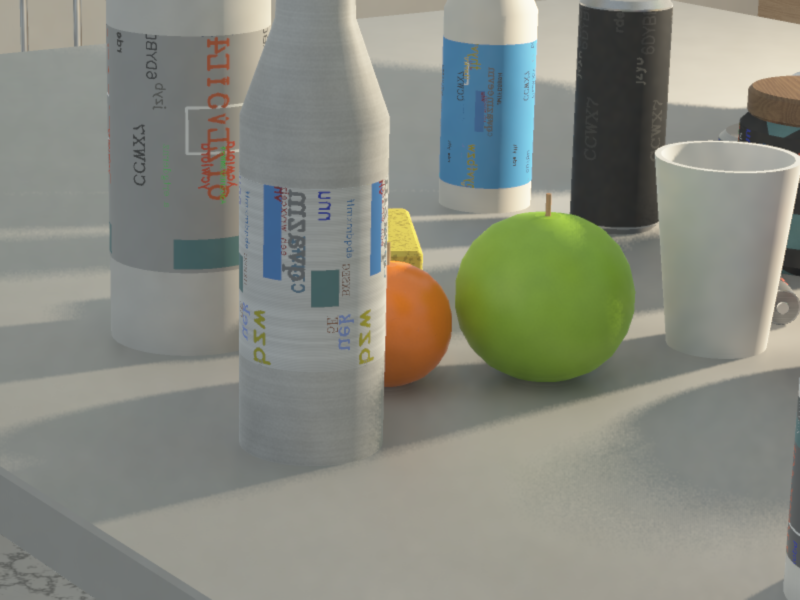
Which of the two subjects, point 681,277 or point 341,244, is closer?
point 341,244

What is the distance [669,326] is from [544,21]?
0.980m

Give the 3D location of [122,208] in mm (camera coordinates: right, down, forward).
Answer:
(-129, -42, 1000)

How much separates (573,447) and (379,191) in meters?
0.139

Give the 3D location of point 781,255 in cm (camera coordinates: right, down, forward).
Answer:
(18.0, -2.1, 101.6)

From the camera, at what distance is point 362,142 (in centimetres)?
84.2

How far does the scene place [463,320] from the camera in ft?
3.175

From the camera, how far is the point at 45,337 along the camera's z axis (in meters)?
1.029

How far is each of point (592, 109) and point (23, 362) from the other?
38.9 centimetres

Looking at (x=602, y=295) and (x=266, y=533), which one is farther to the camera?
(x=602, y=295)

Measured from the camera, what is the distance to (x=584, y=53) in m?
1.221

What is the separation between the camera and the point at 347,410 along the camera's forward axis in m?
0.870

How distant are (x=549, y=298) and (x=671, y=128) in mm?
614

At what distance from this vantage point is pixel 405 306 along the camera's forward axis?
94.2 cm

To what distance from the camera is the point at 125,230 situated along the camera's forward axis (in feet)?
3.286

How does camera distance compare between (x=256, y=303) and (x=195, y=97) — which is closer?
(x=256, y=303)

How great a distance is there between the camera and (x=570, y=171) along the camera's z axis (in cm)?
139.2

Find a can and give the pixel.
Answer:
[620,112]
